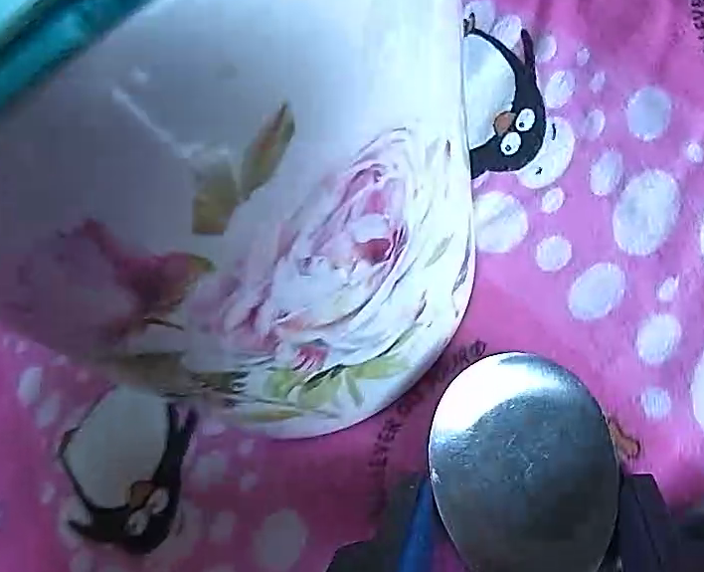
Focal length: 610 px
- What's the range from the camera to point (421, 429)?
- 5.3 inches
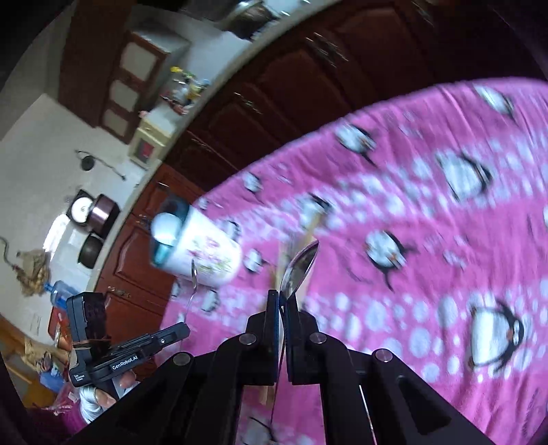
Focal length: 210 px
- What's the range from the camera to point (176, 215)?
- 13.8 inches
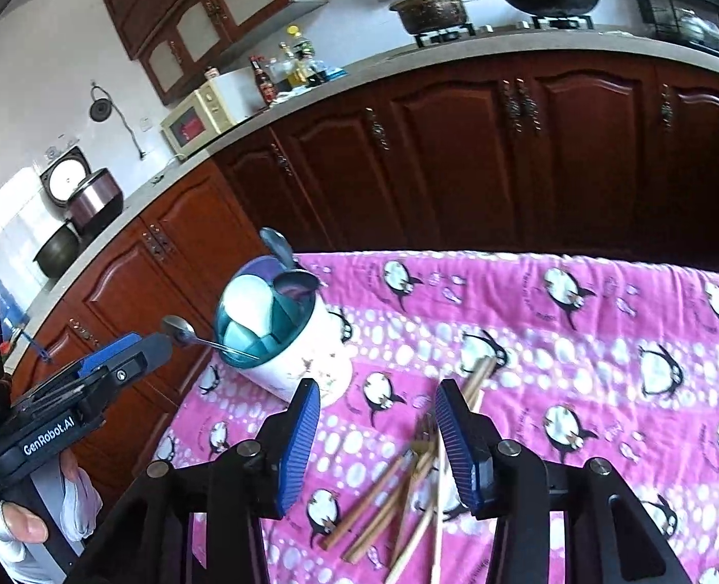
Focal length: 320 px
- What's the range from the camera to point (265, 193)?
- 49.3 inches
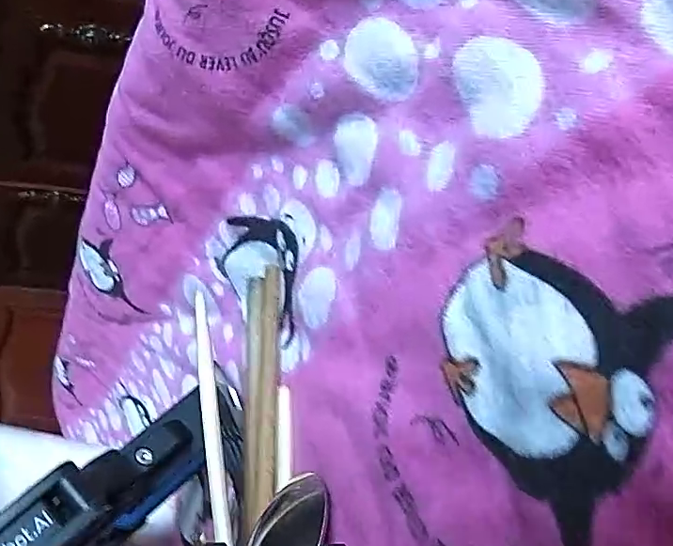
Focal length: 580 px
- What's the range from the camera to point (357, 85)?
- 5.3 inches
